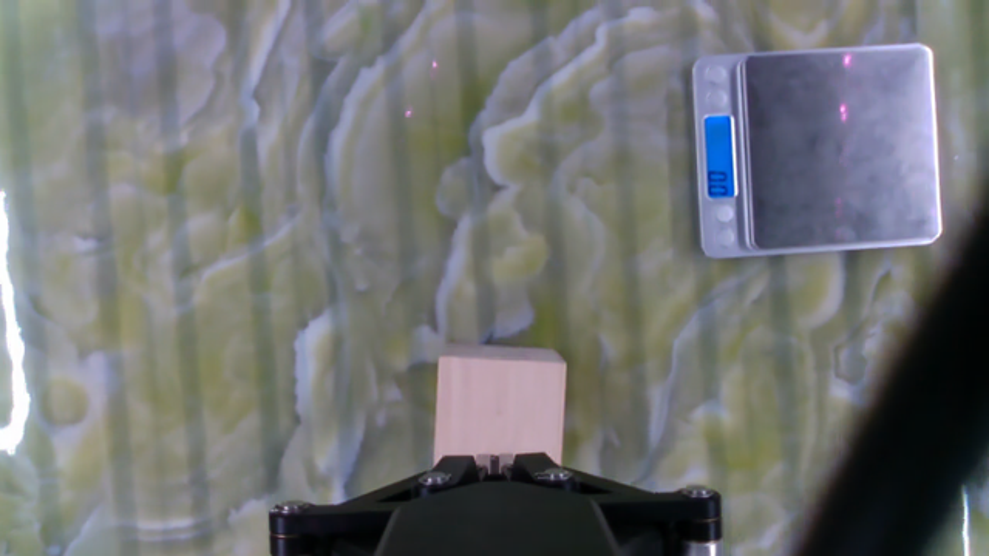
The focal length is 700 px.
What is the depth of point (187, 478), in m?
0.377
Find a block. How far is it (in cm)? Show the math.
Pixel: (502, 383)
Opposite edges: (438, 402), (565, 404)
Apparent size = √((565 − 438)² + (404 − 402)²) = 127 px
Actual size ≈ 5.8 cm
Distance from the camera = focal length × actual size ÷ apparent size = 700 × 5.8 ÷ 127 = 32.0 cm
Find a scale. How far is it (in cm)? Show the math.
Pixel: (815, 118)
Opposite edges: (697, 157), (936, 144)
Apparent size = √((936 − 697)² + (157 − 144)²) = 239 px
Actual size ≈ 12.5 cm
Distance from the camera = focal length × actual size ÷ apparent size = 700 × 12.5 ÷ 239 = 36.6 cm
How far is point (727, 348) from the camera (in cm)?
38.2
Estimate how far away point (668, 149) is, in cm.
37.9
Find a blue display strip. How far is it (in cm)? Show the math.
Pixel: (719, 124)
Opposite edges: (718, 116), (721, 196)
Apparent size = √((721 − 718)² + (196 − 116)²) = 80 px
Actual size ≈ 4.2 cm
Distance from the camera = focal length × actual size ÷ apparent size = 700 × 4.2 ÷ 80 = 36.8 cm
